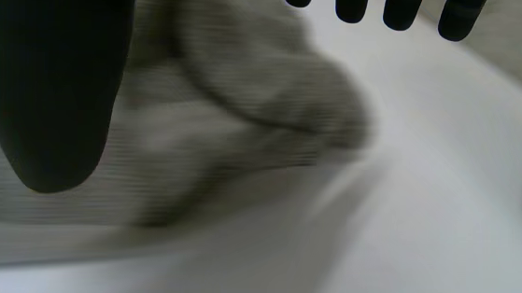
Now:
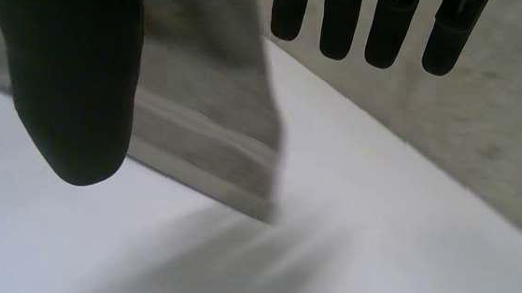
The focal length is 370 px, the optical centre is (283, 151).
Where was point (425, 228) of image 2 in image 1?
[413, 67]
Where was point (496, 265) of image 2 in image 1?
[480, 99]
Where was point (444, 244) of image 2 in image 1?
[430, 80]
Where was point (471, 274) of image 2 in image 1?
[452, 101]
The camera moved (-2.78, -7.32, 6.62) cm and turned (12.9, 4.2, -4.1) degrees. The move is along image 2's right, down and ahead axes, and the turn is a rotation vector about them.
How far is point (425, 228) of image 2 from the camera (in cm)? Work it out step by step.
In image 1: (413, 67)
Lens distortion: small
Without the rotation = (413, 67) rotated by (-12.9, -4.2, 4.1) degrees = (383, 161)
Disparity in y = 161 - 228 = -67 px
Pixels from centre = 161 - 151 = 10 px
Depth = (focal length × move down - pixels from centre × move ahead) / disparity = (370 × (-7.32) - 10 × 6.62) / (-67) = (-2708.4 - 66.2) / (-67) = -2774.6 / (-67) = 41.4 cm
